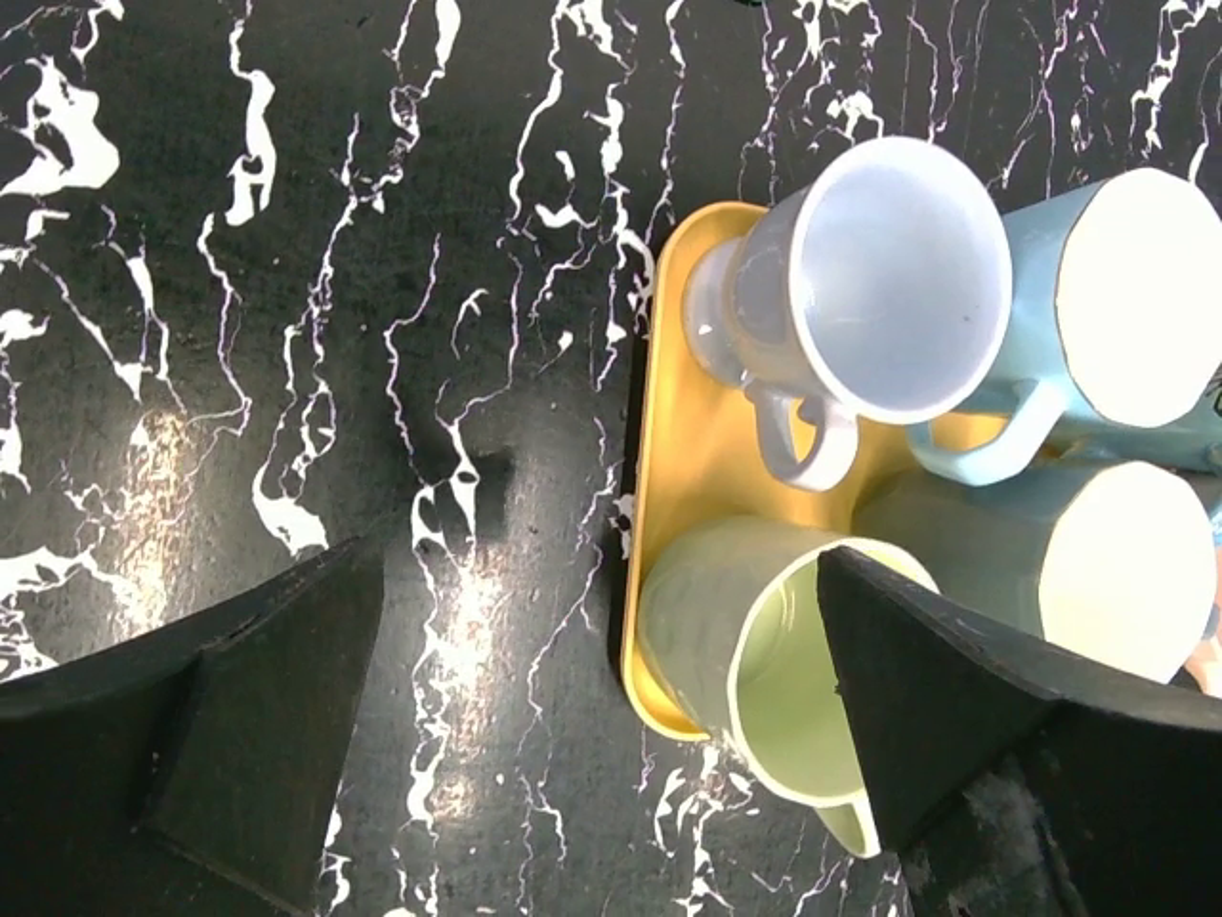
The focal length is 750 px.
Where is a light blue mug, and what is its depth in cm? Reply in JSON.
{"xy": [1114, 335], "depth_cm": 24.0}
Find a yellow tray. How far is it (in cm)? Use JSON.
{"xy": [701, 472], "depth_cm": 31.2}
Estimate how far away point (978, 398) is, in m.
0.28
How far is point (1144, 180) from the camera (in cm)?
23.5
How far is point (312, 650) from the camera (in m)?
0.11
